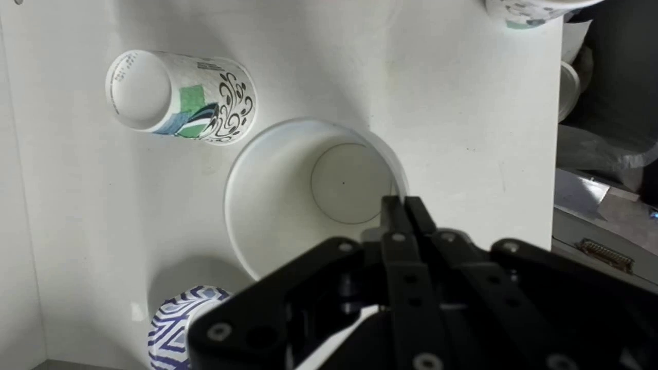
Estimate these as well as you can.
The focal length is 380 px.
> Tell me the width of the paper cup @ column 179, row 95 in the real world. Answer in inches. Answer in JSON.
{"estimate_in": 2.5}
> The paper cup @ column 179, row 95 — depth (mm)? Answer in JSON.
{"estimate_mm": 279}
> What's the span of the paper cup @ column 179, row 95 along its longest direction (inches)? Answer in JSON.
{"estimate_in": 5.0}
